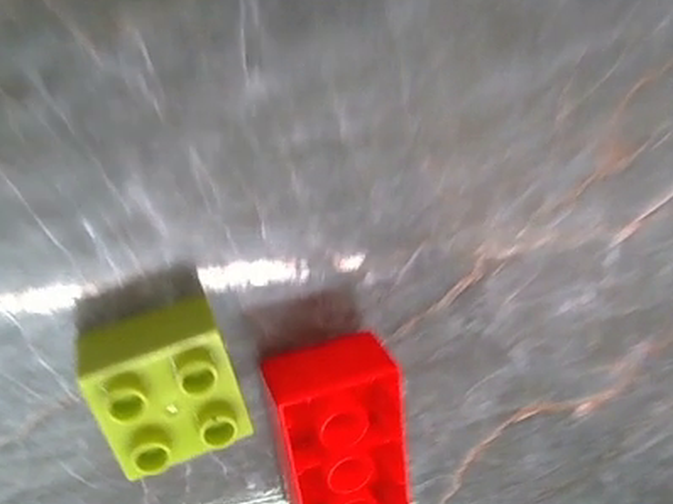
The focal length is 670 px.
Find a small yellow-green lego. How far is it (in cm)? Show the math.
Location: (158, 383)
Opposite edges: (134, 319), (186, 458)
Size in pixels = √((186 − 134)² + (458 − 319)²) = 148 px
True size ≈ 3.5 cm
Depth = focal length × true size ÷ size in pixels = 670 × 3.5 ÷ 148 = 15.8 cm
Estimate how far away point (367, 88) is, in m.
0.15
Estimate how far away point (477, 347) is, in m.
0.20
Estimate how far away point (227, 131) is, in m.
0.15
